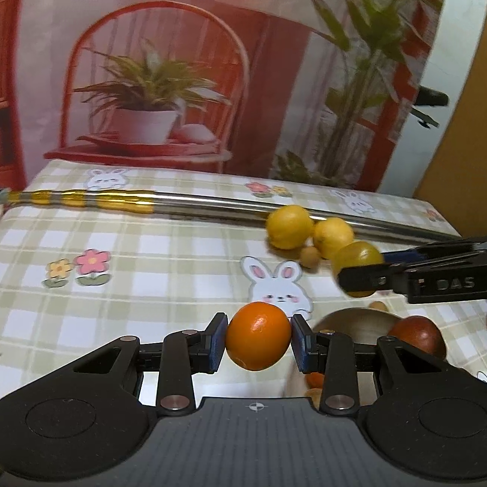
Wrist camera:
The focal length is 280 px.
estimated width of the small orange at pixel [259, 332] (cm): 3
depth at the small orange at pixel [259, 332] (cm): 13
